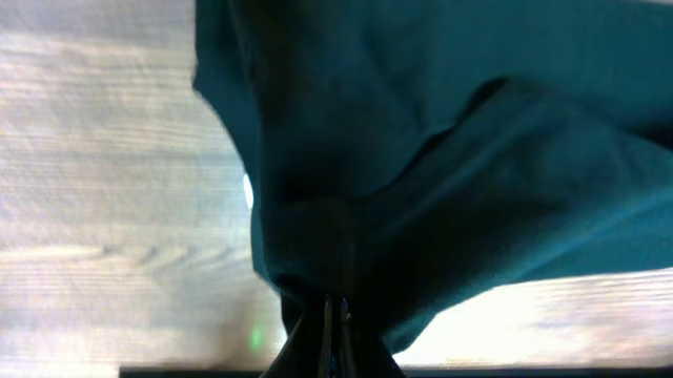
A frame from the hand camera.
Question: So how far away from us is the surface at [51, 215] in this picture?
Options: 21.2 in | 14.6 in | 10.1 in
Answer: 10.1 in

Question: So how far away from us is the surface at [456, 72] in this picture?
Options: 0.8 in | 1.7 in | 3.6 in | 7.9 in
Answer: 7.9 in

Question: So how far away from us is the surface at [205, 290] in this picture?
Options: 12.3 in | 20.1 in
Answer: 12.3 in

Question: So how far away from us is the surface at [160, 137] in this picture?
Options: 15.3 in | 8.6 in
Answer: 8.6 in

